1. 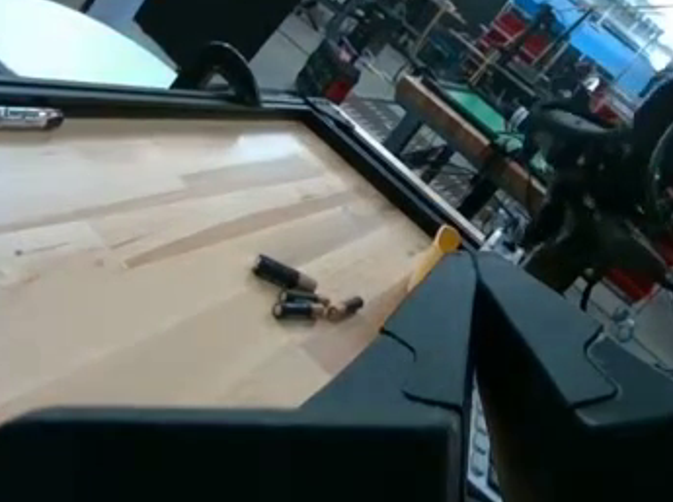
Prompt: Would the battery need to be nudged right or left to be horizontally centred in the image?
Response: right

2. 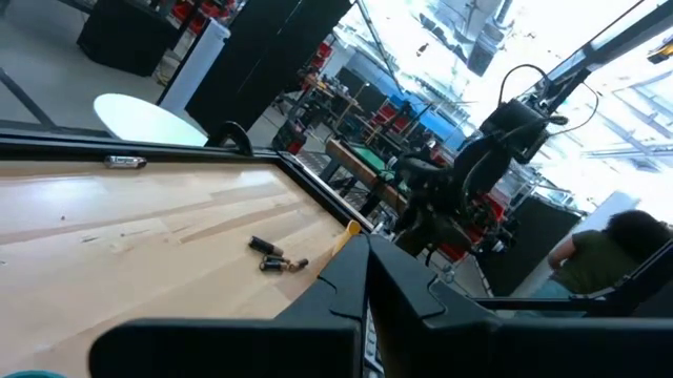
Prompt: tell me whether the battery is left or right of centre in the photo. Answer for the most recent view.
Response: left

